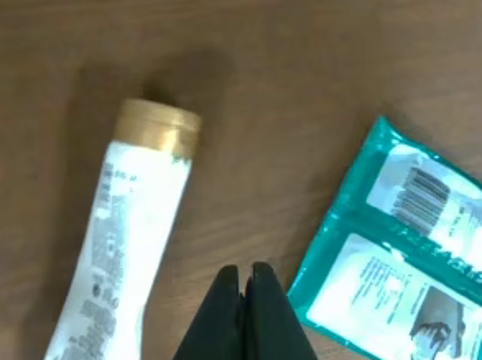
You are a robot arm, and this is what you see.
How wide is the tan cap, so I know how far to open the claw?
0.024 metres.
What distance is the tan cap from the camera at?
0.294 metres.
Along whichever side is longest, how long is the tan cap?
0.045 metres.
